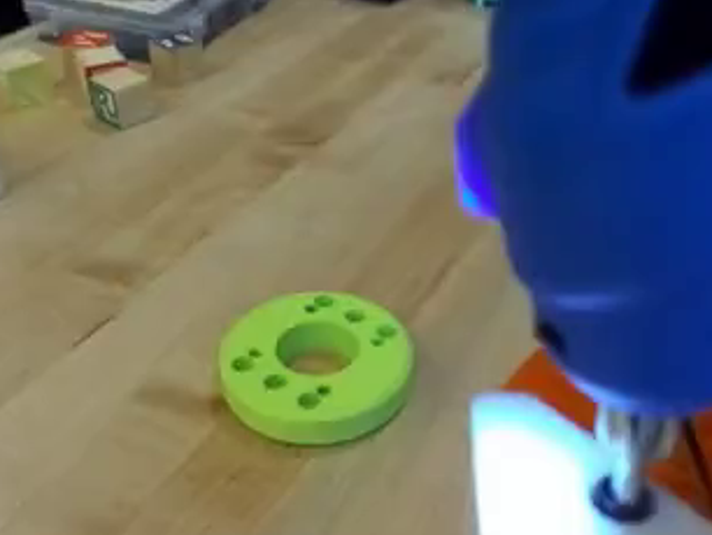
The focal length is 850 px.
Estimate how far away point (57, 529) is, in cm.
32.8
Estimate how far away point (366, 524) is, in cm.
33.9
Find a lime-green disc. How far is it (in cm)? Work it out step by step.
Pixel: (317, 350)
Edges: (219, 368), (410, 368)
Span in pixels = 410 - 219 = 191 px
Real span ~ 8.5 cm
Depth = focal length * real span / span in pixels = 850 * 8.5 / 191 = 37.8 cm
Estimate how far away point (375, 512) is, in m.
0.34
